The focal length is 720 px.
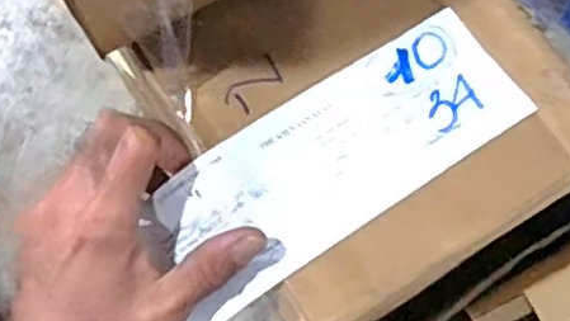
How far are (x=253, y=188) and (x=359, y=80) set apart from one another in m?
0.08

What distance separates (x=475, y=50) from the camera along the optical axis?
37.7 cm

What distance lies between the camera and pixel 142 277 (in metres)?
0.33

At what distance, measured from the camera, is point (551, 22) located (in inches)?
14.44

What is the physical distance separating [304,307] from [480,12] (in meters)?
0.18

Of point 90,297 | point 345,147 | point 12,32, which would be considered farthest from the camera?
point 12,32

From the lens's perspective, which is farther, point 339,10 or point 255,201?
point 339,10

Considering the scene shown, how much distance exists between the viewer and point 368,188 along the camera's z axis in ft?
1.15

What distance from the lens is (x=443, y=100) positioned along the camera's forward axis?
368 mm

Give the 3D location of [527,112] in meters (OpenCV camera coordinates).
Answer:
(0.122, -0.024, 0.362)

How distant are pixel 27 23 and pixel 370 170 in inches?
60.89

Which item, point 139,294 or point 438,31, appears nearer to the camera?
point 139,294

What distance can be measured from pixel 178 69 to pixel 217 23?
0.113ft

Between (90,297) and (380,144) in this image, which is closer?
(90,297)

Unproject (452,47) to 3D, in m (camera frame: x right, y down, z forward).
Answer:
(0.088, -0.059, 0.378)

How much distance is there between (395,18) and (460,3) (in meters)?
0.04

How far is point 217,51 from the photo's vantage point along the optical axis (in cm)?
37.1

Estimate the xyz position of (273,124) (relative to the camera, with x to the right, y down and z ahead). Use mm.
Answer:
(-6, -18, 358)

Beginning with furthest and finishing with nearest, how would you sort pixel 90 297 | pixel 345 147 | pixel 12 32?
pixel 12 32, pixel 345 147, pixel 90 297

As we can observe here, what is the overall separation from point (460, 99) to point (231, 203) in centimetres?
12.8

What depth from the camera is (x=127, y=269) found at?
323 mm

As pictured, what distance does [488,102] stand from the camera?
36.6 cm

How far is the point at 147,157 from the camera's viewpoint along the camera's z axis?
0.32 metres
